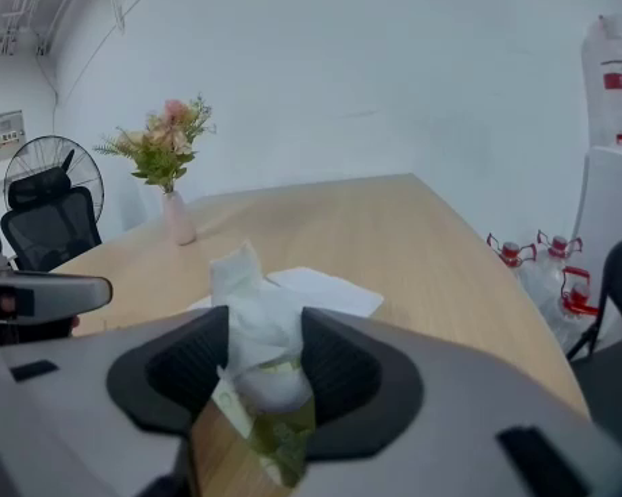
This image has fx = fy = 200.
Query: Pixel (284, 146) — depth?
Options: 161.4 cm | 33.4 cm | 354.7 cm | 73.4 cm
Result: 73.4 cm
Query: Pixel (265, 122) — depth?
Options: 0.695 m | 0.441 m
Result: 0.695 m
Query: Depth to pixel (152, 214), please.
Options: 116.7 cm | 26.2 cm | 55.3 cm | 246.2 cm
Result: 116.7 cm
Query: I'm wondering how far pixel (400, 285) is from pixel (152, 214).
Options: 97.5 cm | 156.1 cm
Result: 156.1 cm
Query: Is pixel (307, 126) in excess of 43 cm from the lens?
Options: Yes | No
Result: Yes
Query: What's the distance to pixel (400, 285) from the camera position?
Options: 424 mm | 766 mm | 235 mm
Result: 235 mm
